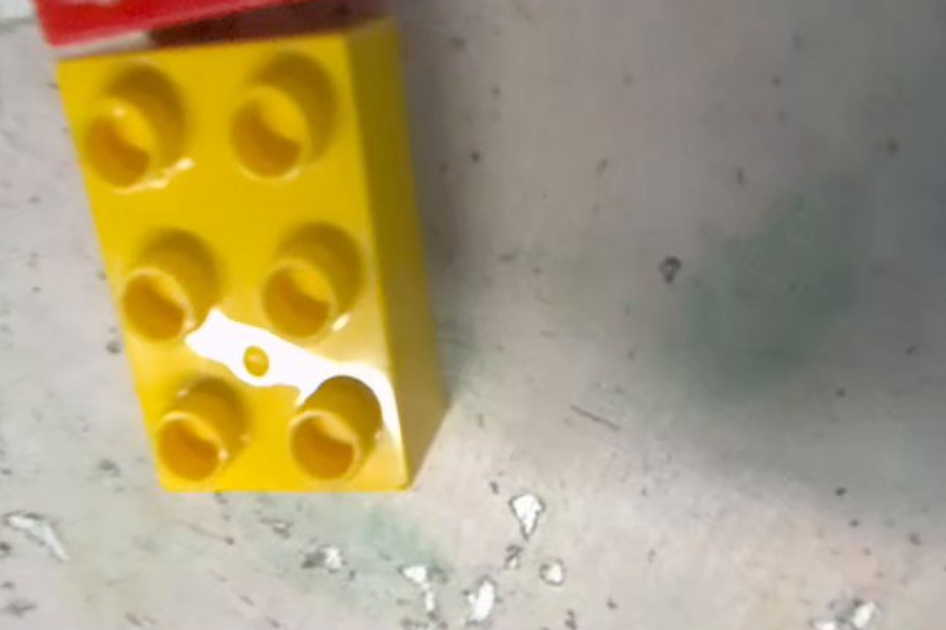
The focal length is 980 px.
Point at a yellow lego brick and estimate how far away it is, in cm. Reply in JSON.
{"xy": [245, 154], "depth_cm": 10.0}
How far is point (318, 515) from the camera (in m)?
0.141
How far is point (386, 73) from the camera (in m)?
0.108
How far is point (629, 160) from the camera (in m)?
0.116
